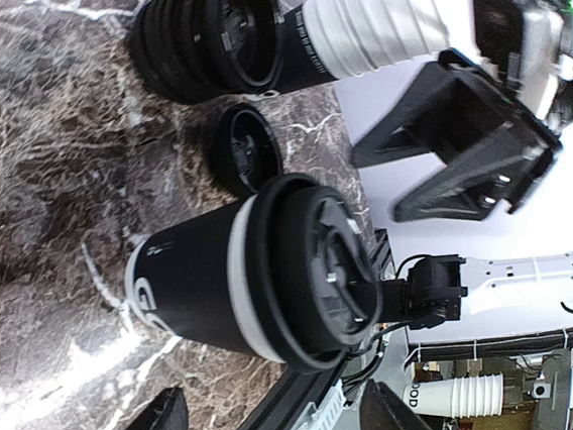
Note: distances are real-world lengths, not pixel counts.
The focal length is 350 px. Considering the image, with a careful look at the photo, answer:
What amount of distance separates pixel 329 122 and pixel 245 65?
30.0 cm

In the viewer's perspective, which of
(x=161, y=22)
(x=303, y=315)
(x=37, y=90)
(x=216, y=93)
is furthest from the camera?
(x=216, y=93)

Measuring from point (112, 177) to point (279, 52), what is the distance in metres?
0.145

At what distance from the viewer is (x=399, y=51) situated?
24.5 centimetres

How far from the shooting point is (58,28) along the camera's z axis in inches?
6.33

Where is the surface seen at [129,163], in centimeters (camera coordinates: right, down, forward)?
(-9.9, -3.3, 20.2)

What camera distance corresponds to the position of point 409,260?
64.2 cm

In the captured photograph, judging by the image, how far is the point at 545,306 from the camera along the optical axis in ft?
1.800

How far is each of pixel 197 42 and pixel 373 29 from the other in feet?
0.456

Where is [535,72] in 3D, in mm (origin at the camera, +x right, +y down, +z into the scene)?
(132, -75, 139)

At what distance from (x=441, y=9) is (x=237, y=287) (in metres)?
0.234

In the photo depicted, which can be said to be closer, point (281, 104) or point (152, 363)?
point (152, 363)

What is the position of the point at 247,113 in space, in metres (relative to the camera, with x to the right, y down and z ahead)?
(-0.033, -0.087, 0.287)

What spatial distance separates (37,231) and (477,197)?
0.242 m

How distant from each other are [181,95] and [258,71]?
0.057 meters

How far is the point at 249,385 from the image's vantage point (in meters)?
0.261

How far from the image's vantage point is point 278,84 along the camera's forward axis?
0.300 m

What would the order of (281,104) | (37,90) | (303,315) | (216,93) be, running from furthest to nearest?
1. (281,104)
2. (216,93)
3. (37,90)
4. (303,315)

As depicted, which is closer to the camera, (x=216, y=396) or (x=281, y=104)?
(x=216, y=396)

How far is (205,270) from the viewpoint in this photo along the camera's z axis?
0.134 meters

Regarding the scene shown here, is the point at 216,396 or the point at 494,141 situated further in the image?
the point at 216,396

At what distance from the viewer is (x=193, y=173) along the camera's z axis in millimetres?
251

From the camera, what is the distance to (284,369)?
12.10 inches
